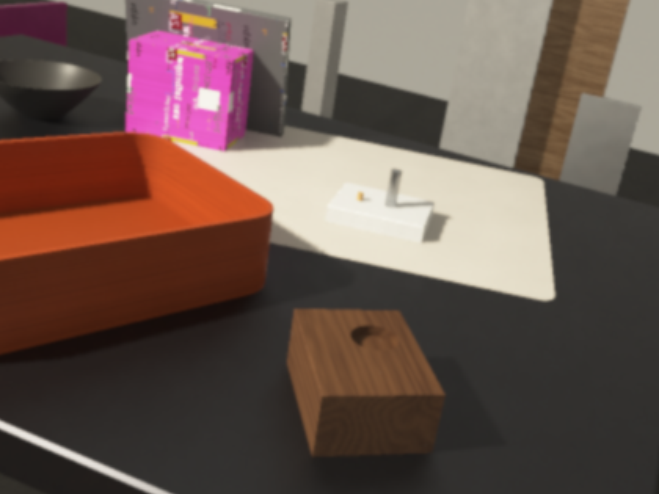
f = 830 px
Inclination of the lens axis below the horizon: 24°
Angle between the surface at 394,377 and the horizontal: 0°
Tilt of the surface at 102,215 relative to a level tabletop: 0°
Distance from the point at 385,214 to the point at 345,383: 11.3 in
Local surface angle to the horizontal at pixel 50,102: 49°
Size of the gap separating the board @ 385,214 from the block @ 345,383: 7.5 in
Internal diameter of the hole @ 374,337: 1.0 in
